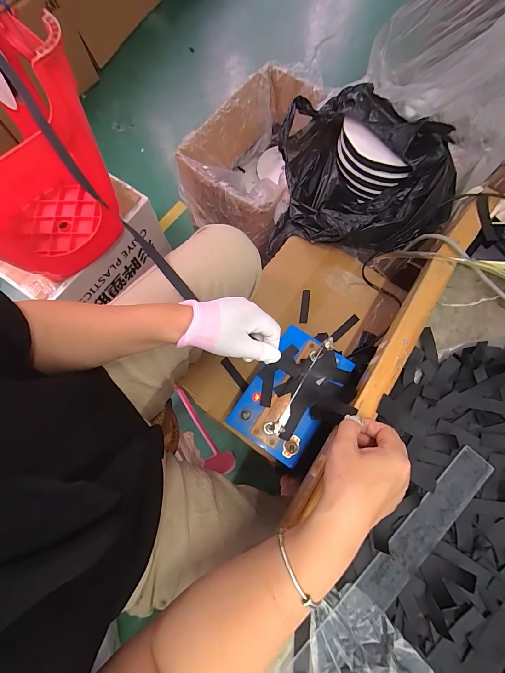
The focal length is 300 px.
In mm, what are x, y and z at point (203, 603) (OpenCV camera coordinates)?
(-43, 233, 263)

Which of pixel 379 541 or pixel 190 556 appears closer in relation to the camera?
pixel 379 541

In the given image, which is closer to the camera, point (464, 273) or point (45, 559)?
point (45, 559)

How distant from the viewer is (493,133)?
1.588ft

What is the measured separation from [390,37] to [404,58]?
4.3cm

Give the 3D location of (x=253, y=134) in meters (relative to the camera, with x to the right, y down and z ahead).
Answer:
(0.004, -0.700, 1.042)

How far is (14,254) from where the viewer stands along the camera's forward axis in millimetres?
614

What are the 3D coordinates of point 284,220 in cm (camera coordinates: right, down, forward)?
(7.2, -26.1, 68.1)

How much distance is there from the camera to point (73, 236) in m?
0.821

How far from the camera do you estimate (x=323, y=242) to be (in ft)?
2.062

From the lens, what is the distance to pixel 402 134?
55.9cm

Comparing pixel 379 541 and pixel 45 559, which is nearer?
pixel 45 559

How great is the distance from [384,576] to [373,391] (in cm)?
19.1

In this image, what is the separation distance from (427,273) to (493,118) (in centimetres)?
31.1

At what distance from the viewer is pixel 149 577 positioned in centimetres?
38.4

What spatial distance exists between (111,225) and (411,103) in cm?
68.9

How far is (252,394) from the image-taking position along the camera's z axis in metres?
0.435

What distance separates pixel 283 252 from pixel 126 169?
1106mm

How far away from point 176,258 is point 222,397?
25.2 centimetres

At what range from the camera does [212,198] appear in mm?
921

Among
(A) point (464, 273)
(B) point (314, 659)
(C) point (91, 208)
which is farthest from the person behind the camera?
(C) point (91, 208)

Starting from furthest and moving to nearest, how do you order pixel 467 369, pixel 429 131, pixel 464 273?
pixel 429 131
pixel 464 273
pixel 467 369

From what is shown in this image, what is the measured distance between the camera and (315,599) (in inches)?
9.74
